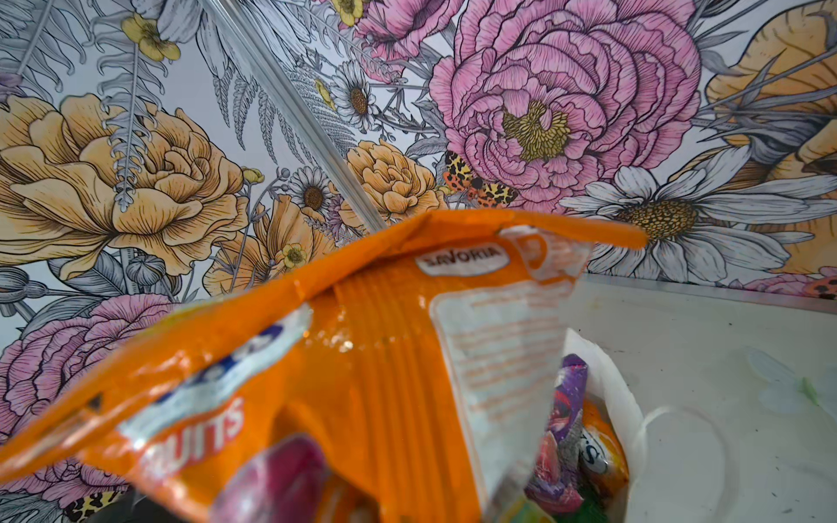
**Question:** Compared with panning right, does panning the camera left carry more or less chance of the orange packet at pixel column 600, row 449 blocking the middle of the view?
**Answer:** less

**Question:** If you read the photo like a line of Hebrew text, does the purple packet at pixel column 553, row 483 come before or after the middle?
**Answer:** before

